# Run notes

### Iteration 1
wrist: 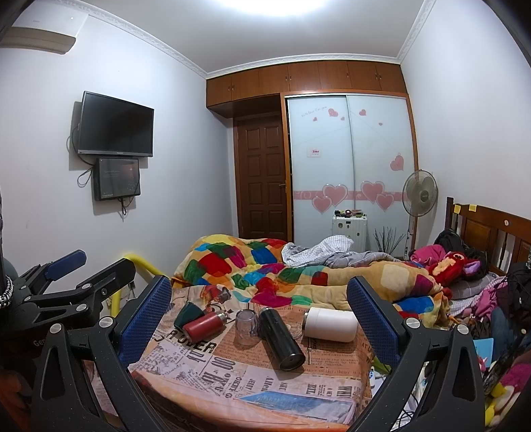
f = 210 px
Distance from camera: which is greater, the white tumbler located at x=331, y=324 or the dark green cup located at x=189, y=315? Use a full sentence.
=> Depth comparison of the white tumbler located at x=331, y=324 and the dark green cup located at x=189, y=315: the farther is the dark green cup.
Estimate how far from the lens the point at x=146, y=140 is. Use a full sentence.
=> The depth of the point at x=146, y=140 is 1.43 m.
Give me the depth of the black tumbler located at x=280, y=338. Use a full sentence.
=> Relative to the camera, the black tumbler located at x=280, y=338 sits at a depth of 0.43 m.

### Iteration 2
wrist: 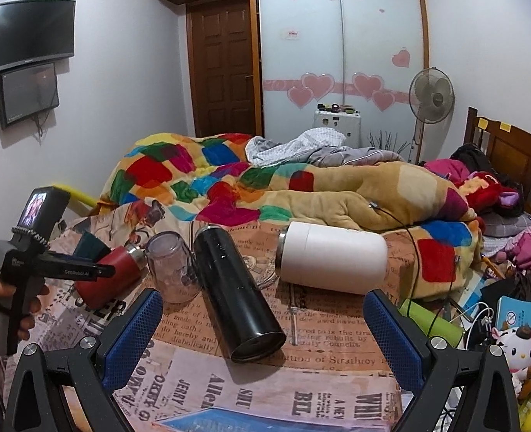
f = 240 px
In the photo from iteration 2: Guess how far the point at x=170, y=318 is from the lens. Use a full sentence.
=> The camera is separated from the point at x=170, y=318 by 0.28 m.
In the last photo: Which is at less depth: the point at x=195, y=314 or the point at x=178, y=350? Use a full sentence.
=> Looking at the point at x=195, y=314 and the point at x=178, y=350, the camera sits closer to the point at x=178, y=350.
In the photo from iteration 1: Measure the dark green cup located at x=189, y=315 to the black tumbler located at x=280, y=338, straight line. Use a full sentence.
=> The distance from the dark green cup located at x=189, y=315 to the black tumbler located at x=280, y=338 is 0.28 m.
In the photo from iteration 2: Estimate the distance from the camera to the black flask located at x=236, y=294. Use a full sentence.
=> The camera sees the black flask located at x=236, y=294 at a depth of 0.25 m.
